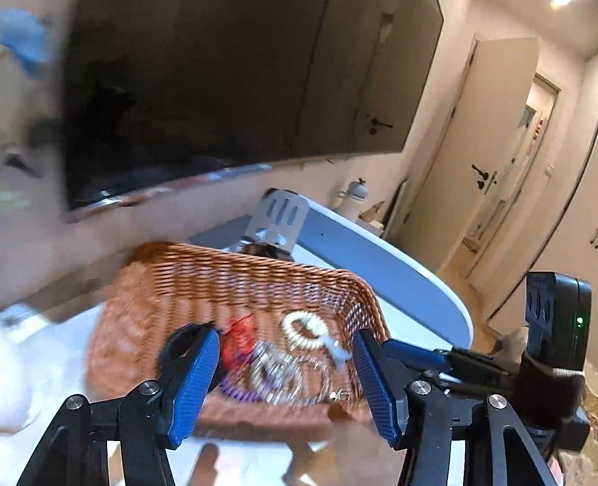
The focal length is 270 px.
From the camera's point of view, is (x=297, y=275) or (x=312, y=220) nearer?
(x=297, y=275)

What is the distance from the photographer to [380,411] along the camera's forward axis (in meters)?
0.075

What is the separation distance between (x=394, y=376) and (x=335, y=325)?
0.873 ft

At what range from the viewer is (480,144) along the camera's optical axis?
1.440 metres

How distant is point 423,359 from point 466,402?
109mm

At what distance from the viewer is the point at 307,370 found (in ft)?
0.870

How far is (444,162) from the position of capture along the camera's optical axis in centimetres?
185.9

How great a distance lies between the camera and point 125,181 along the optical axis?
174mm

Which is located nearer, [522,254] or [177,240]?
[177,240]

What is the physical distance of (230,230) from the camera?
1.565 ft

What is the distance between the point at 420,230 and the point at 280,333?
2016 mm

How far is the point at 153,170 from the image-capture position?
192 millimetres

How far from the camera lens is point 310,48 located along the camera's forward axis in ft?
0.848

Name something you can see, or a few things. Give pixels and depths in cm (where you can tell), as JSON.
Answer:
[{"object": "large dark TV", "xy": [227, 69], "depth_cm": 19.5}, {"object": "metal bracket", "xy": [278, 220], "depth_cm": 38.3}, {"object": "brown wicker basket", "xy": [187, 287], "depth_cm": 30.7}, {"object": "white tag", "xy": [307, 329], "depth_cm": 30.1}, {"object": "clear crystal bracelet", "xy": [285, 376]}]

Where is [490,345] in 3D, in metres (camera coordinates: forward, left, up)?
(1.575, -1.446, -0.731)

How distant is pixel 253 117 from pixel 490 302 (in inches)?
93.41

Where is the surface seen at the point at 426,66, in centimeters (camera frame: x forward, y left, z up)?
(66.0, -39.9, 55.7)

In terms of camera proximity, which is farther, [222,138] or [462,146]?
[462,146]
